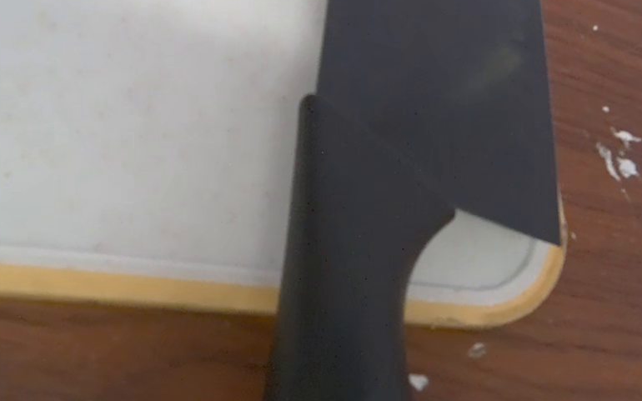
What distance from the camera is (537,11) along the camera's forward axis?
0.563 feet

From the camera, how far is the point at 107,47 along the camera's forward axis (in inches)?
4.65

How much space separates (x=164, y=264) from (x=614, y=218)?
0.123 m

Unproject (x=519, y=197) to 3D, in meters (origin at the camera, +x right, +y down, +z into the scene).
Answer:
(0.050, -0.001, 0.142)

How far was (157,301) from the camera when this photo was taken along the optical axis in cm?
10.5

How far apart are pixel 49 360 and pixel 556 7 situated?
17.2cm

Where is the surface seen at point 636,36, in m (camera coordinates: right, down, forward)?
(0.107, -0.052, 0.193)

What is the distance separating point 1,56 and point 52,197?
0.098 feet

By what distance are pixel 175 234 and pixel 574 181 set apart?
0.110 m

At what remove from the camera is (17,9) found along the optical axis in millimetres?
114

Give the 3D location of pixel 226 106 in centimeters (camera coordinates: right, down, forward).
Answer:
(-2.1, -1.9, 12.3)

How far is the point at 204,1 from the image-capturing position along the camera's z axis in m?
0.130

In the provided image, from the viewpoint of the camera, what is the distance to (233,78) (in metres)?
0.126

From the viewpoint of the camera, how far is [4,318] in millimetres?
98

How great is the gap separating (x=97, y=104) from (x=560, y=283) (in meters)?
0.116

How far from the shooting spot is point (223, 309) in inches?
4.34

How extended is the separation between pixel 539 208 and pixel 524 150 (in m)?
0.015

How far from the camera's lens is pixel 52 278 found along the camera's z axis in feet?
0.328
